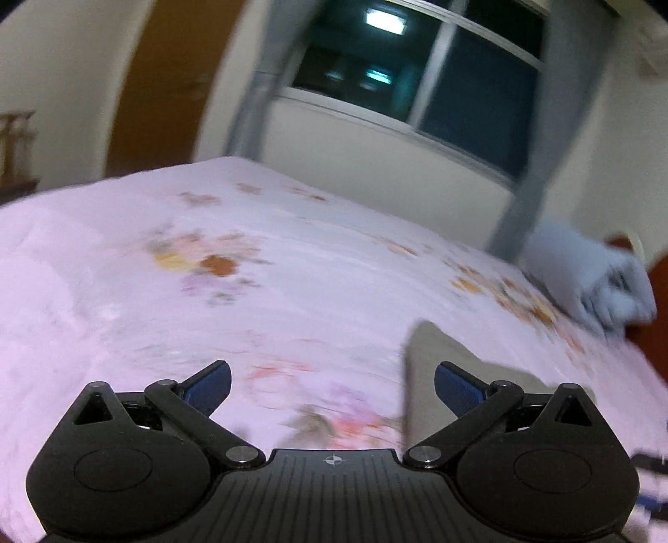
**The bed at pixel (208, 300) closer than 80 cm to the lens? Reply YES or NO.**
YES

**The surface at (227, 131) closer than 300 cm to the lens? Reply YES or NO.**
YES

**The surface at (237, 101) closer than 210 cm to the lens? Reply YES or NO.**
YES

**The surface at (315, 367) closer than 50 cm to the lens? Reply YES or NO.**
YES

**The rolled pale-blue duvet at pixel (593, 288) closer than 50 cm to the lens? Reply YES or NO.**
NO

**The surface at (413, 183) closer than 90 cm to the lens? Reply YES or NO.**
NO

